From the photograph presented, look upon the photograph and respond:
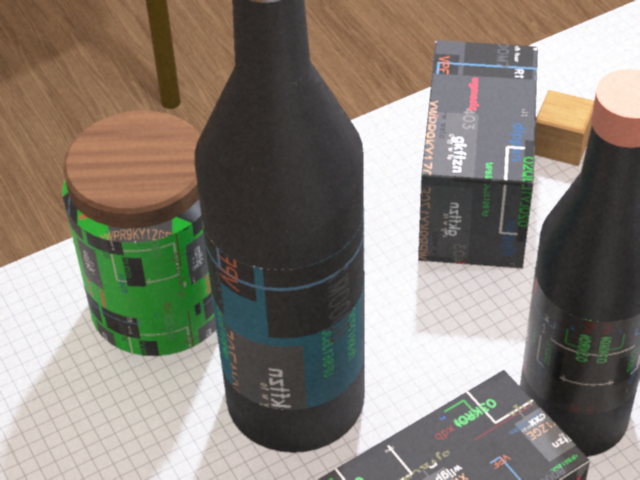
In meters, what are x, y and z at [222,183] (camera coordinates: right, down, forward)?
(-0.042, -0.024, 0.614)

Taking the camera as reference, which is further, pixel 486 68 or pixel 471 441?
pixel 486 68

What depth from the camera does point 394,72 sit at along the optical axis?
204.7 cm

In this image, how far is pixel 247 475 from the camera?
29.23 inches

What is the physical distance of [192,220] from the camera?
2.375 feet

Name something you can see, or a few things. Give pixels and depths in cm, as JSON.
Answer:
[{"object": "box", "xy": [478, 154], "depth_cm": 79.0}, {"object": "block", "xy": [563, 127], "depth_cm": 86.4}]

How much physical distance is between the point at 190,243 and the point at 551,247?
0.191 m

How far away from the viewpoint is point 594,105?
0.596 m

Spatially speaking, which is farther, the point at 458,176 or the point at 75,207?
the point at 458,176

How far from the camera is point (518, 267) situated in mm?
829

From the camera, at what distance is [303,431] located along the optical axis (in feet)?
2.415

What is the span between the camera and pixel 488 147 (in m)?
0.793

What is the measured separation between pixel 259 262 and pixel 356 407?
0.148 meters

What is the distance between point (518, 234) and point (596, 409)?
0.436 feet

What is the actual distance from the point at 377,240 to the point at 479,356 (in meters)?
0.103

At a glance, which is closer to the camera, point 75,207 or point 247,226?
point 247,226

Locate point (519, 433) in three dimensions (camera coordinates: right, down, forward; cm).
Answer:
(9.3, 9.0, 66.2)

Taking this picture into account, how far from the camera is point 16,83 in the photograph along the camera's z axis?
6.738ft
